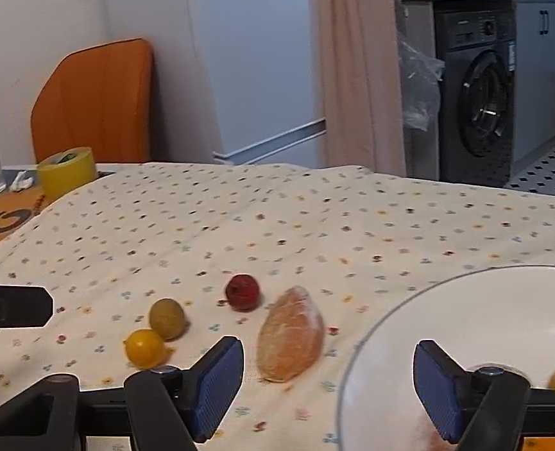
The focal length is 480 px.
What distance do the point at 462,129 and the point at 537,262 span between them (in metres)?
1.46

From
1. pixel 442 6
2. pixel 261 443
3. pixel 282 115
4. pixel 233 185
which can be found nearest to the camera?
pixel 261 443

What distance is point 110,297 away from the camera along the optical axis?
35.6 centimetres

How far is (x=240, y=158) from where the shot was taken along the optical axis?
1.11m

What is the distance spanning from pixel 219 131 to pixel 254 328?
31.78 inches

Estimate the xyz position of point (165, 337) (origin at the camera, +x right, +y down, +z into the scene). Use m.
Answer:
(-0.074, 0.073, 0.304)

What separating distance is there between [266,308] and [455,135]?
1.50 metres

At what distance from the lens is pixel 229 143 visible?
42.70 inches

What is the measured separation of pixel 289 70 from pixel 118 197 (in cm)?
71.5

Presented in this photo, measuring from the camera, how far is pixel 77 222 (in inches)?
19.56

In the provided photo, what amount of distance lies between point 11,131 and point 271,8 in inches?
32.06

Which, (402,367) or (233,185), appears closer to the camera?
(402,367)

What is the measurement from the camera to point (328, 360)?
268 mm

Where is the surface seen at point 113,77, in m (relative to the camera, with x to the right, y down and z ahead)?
(-0.421, -0.374, 1.131)

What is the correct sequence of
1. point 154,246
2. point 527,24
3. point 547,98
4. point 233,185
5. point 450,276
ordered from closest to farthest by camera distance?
point 450,276 → point 154,246 → point 233,185 → point 527,24 → point 547,98

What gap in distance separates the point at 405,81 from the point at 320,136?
37.1 centimetres

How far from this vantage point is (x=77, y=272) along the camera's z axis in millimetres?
401

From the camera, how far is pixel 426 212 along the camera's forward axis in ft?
1.36

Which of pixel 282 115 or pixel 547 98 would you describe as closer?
pixel 282 115

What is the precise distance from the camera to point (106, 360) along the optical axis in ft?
0.97

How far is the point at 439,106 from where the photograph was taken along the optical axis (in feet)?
4.82

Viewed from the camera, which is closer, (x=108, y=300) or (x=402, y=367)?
(x=402, y=367)

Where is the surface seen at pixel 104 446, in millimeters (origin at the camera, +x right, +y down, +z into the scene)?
(-98, 119, 231)
